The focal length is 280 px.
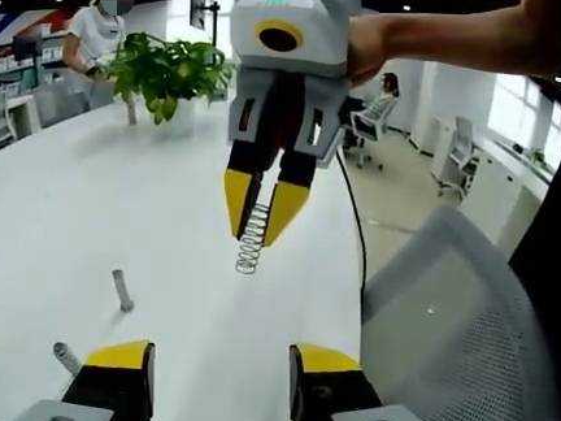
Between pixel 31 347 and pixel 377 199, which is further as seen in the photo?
pixel 377 199

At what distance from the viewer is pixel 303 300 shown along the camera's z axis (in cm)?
32.8

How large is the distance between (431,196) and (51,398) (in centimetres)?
327.0

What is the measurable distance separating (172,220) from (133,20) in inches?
251.68

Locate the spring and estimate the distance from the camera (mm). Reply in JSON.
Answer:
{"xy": [251, 239], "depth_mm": 191}

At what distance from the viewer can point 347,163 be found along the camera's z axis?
3.118 meters

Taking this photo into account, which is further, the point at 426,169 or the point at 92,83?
the point at 426,169

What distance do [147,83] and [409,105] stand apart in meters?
5.372

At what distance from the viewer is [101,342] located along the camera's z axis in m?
0.217

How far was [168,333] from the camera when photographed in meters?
0.252

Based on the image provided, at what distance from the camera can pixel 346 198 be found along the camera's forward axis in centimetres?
58.5

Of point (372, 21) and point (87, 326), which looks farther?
point (87, 326)

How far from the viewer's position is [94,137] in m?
0.730

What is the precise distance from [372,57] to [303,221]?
12.63 inches

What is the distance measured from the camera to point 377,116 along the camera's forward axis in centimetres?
278.1

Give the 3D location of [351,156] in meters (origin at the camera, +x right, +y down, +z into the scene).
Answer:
(0.906, -0.672, 3.348)

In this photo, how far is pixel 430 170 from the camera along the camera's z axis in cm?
354.9

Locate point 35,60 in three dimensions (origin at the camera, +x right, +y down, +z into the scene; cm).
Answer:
(-318.6, -217.9, 219.9)
